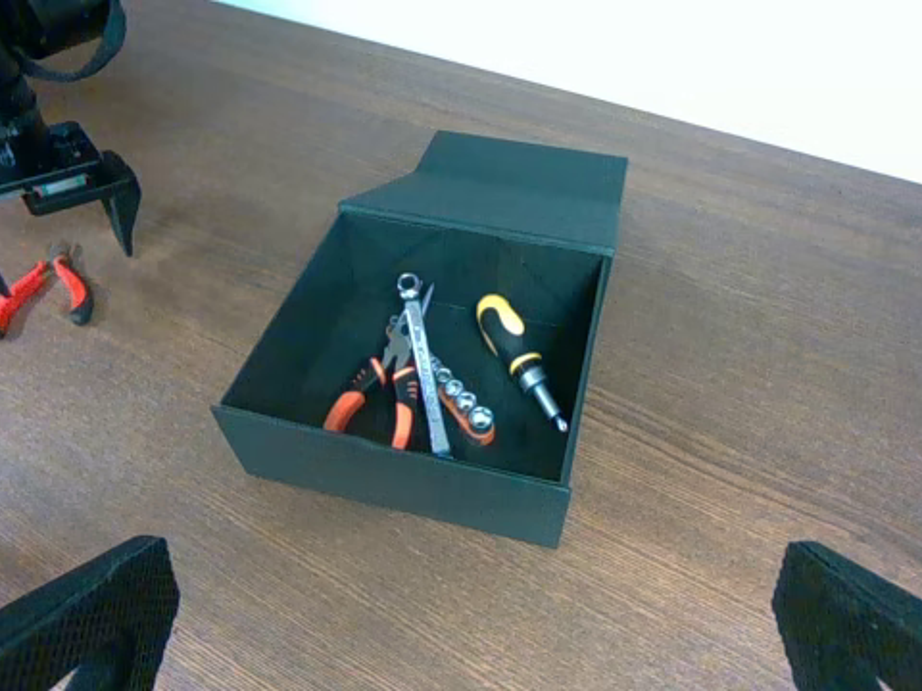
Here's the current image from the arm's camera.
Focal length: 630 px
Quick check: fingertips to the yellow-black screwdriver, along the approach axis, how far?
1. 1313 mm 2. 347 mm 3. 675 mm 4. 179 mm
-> 2. 347 mm
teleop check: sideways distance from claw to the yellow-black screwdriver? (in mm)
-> 16 mm to the right
